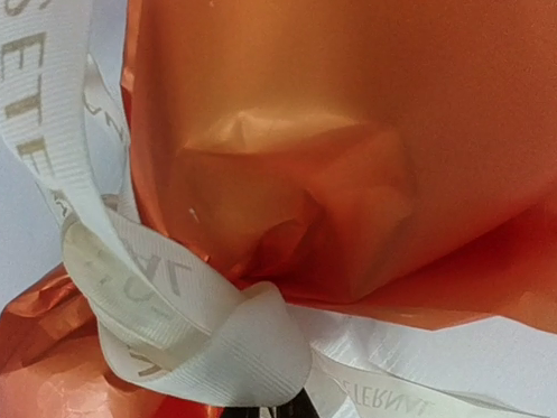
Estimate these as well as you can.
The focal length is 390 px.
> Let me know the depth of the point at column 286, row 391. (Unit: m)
0.082 m
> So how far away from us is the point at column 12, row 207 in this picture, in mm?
192 mm
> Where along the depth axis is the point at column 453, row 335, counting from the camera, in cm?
15.8 cm
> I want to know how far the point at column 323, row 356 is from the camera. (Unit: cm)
16.7 cm
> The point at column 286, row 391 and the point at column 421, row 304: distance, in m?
0.096 m
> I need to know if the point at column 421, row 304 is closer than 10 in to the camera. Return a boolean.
true
